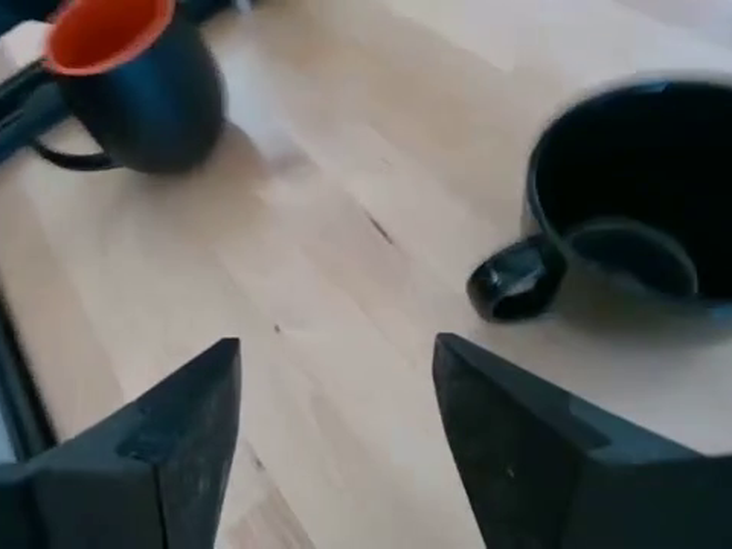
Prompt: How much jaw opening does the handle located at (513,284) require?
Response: 4.3 centimetres

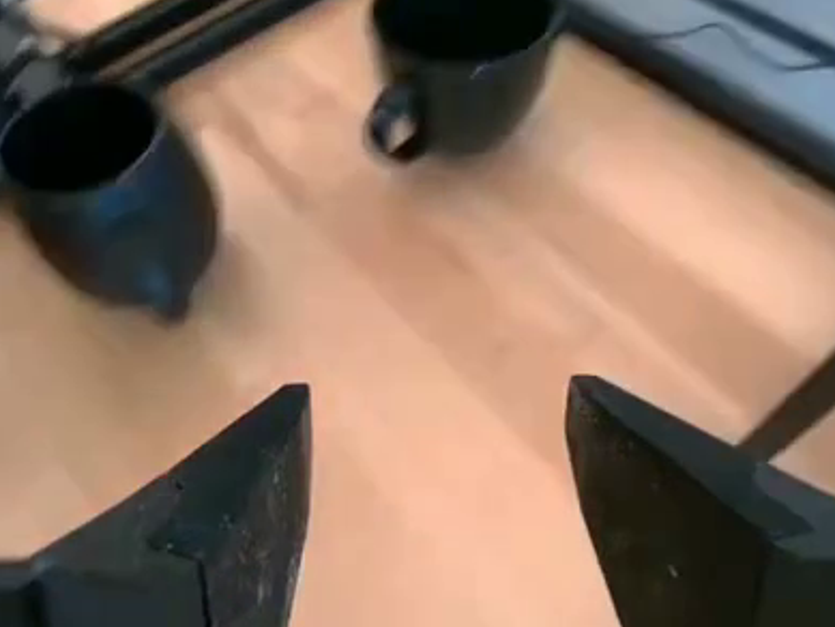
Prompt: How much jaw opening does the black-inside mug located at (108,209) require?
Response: 8.9 centimetres

